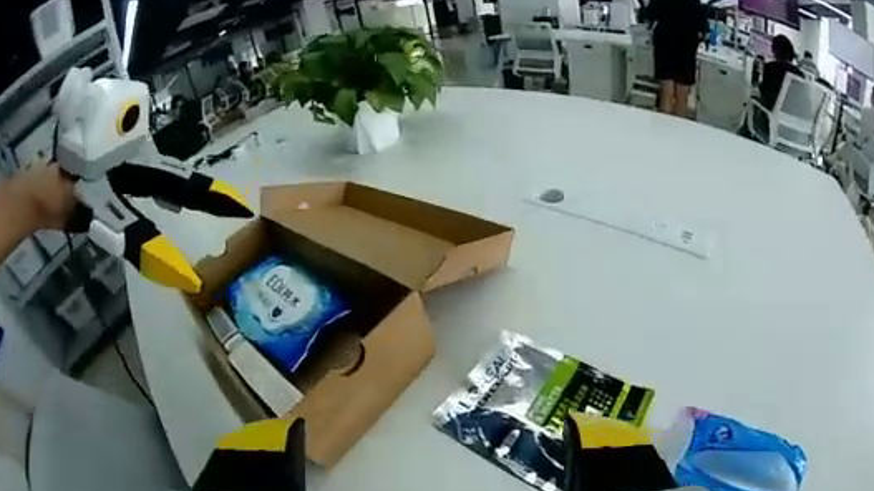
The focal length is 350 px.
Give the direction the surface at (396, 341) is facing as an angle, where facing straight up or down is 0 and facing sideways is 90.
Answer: 89°
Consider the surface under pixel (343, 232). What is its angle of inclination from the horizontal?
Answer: 33°
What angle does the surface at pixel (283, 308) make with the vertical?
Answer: 79°
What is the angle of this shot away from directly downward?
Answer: 53°
